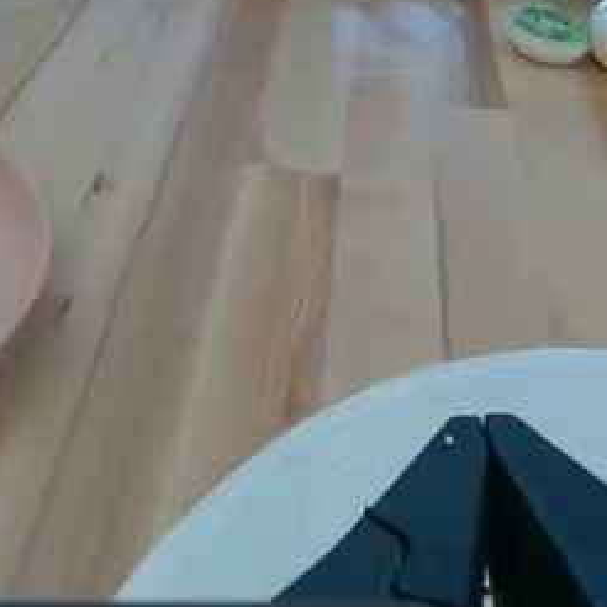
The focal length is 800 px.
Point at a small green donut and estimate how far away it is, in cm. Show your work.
Pixel: (549, 30)
Endpoints: (514, 19), (589, 51)
Span in the image = sqrt((589 - 514)**2 + (51 - 19)**2) = 82 px
True span ~ 5.1 cm
Distance from the camera = focal length * true span / span in the image = 800 * 5.1 / 82 = 49.8 cm
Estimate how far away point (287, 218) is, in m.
0.351
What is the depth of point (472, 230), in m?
0.363
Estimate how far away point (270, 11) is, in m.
0.499
